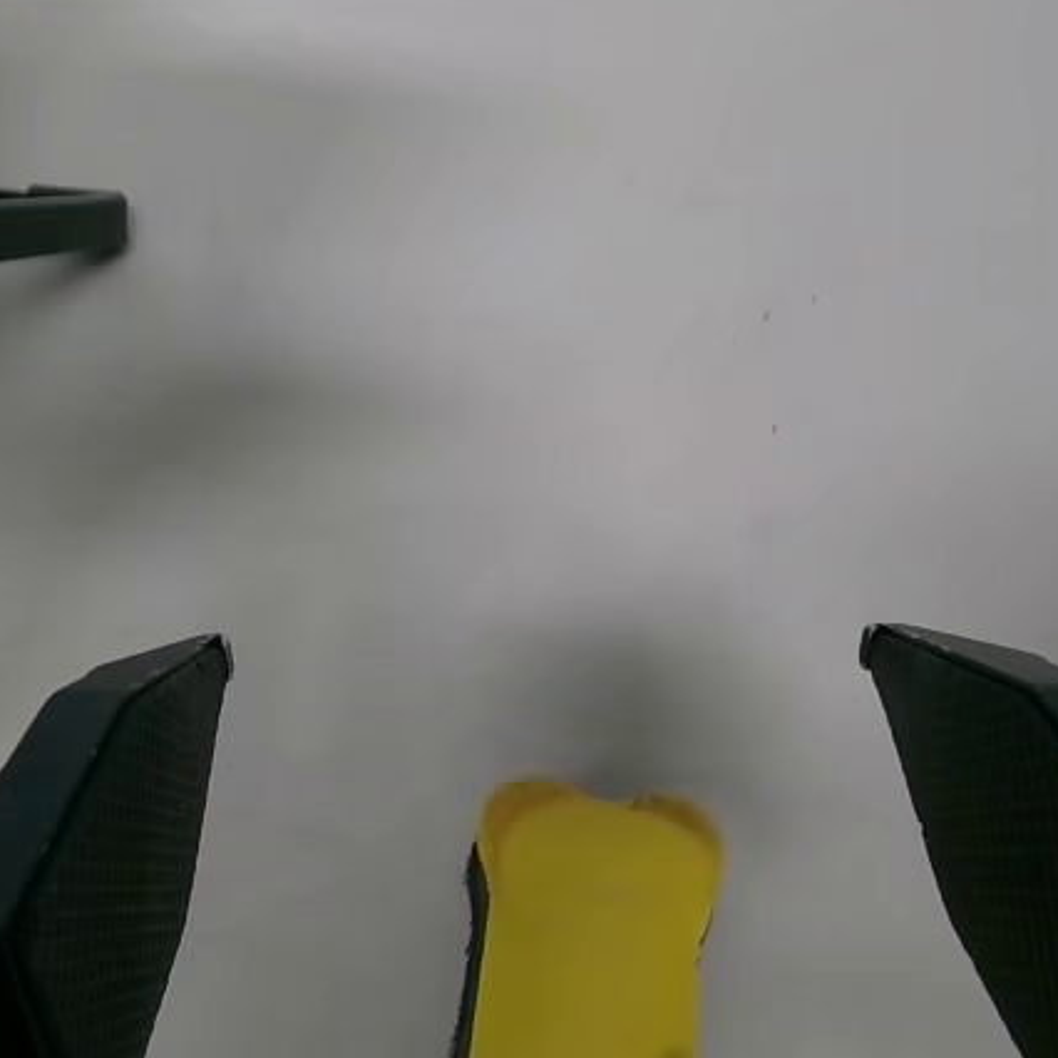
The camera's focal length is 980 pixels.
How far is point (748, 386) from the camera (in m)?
0.183
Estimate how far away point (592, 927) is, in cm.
13.0
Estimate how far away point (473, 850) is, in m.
0.149
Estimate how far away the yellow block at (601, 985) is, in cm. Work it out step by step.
True span ≈ 2.8 cm
Edges: (480, 976), (696, 992)
Span in pixels = √((696 - 480)² + (992 - 976)²) = 217 px
Distance from the camera = focal length × true span / span in pixels = 980 × 2.8 / 217 = 12.6 cm
